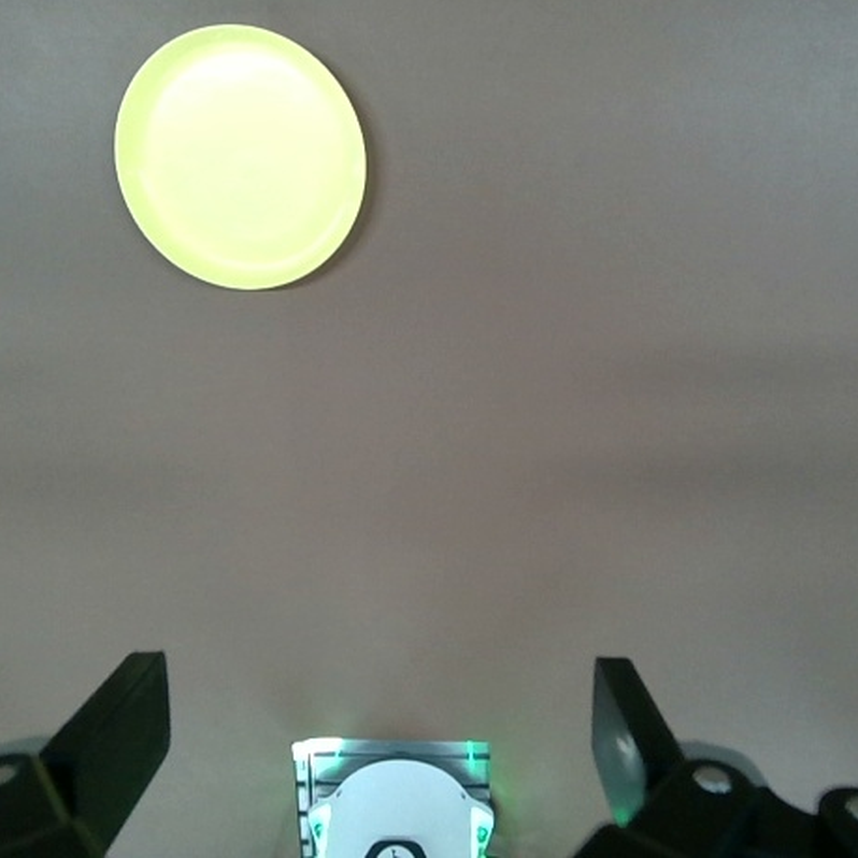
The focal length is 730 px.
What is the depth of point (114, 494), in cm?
63.3
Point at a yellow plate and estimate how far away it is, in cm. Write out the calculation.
Position in the image: (238, 129)
Edges: (180, 36), (300, 277)
Size in pixels = sqrt((300 - 180)^2 + (277 - 36)^2) = 269 px
Real size ≈ 18.7 cm
Depth = focal length * real size / size in pixels = 730 * 18.7 / 269 = 50.7 cm
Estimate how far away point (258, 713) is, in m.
0.705
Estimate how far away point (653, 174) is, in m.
0.547
